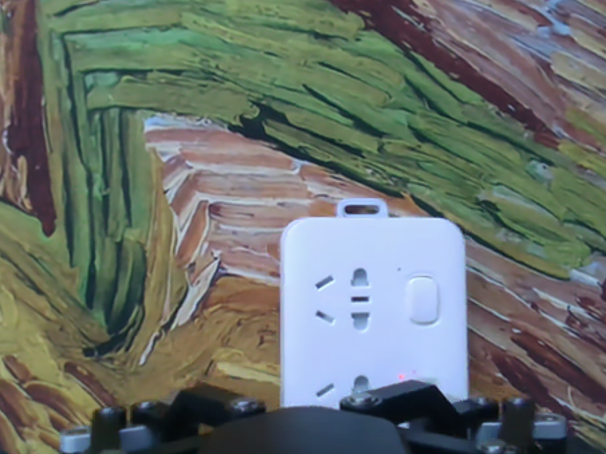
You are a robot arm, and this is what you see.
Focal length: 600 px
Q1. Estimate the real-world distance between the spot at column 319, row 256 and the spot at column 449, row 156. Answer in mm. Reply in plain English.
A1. My estimate is 80 millimetres.

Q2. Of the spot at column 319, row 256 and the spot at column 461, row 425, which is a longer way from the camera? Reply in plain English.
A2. My answer is the spot at column 319, row 256.

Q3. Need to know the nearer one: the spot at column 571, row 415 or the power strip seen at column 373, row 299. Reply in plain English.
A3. It looks like the power strip seen at column 373, row 299 is nearer.

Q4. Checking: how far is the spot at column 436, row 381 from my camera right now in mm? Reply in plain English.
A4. Depth: 232 millimetres.

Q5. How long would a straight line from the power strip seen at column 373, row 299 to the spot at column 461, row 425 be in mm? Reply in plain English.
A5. Around 81 millimetres.

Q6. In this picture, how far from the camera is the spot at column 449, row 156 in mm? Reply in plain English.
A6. About 260 millimetres from the camera.

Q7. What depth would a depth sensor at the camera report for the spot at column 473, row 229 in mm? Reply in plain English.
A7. Somewhere near 261 millimetres.

